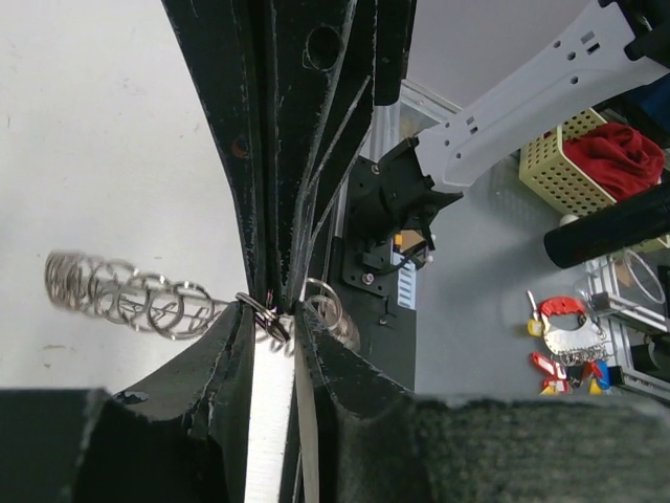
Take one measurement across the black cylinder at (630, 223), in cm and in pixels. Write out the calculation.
True size ~ 6.4 cm
Edge pixels: (623, 201), (637, 242)
Size in pixels = sqrt((637 - 623)**2 + (242 - 201)**2) = 43 px
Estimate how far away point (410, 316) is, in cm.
58.0
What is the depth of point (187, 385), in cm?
8.0
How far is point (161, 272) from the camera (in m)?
0.463
